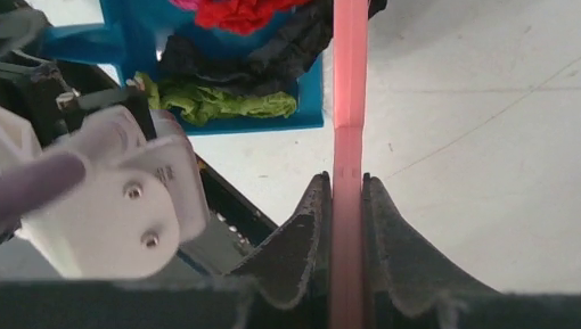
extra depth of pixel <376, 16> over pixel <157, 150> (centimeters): 11
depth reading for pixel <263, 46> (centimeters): 28
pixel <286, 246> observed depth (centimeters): 9
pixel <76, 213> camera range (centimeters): 15
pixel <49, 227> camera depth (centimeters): 15
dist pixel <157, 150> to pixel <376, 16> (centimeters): 16
